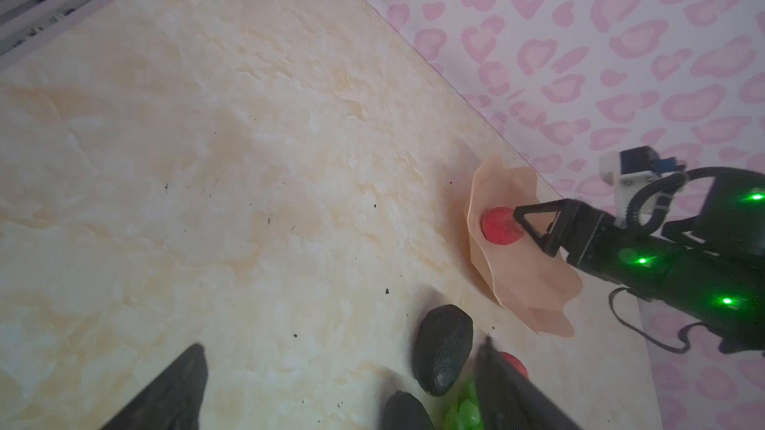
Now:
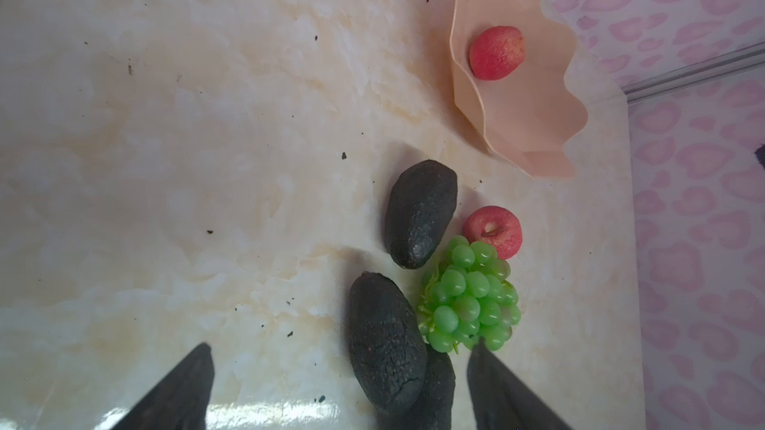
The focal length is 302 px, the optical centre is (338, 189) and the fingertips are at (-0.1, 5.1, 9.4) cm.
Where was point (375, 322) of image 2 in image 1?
out of view
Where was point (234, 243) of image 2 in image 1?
[308, 347]
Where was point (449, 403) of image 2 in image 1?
out of view
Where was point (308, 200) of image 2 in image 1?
[360, 322]
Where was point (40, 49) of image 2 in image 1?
[228, 206]
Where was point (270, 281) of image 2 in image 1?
[328, 383]
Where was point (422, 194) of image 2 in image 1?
[445, 332]
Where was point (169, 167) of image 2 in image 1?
[279, 285]
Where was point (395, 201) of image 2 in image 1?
[423, 334]
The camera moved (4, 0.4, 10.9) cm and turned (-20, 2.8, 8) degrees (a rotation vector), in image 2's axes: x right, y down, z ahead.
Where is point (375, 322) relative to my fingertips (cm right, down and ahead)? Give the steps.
Same point in image 1: out of view, so can't triangulate
Depth by eye ~ 21.1 cm
Right of the camera ~ 2.6 cm
Down from the camera ~ 8.7 cm
Offset = (right, down, depth) - fingertips = (2.6, 8.7, 21.1) - (-0.1, 5.1, 9.4) = (2.7, 3.6, 11.7) cm
Is that point where the fingertips would close? no
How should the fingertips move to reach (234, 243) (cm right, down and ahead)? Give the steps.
Same point in image 1: (308, 347)
Lens distortion: small
Without the rotation = (308, 347) rotated by (20, -2.8, -8) degrees = (310, 233)
Parallax in x = 310 - 234 = 76 px
Pixels from centre = 310 - 338 = -28 px
Depth = (focal length * move right - pixels from centre * move ahead) / parallax = (302 * 4 - (-28) * 10.9) / 76 = (1208 - (-305.2)) / 76 = 1513.2 / 76 = 19.9 cm
Right of the camera ~ -6.9 cm
Down from the camera ~ 3.3 cm
Offset = (right, down, depth) - fingertips = (-6.9, 3.3, 19.9) - (-0.1, 5.1, 9.4) = (-6.8, -1.8, 10.5) cm
Is that point where the fingertips would close? no
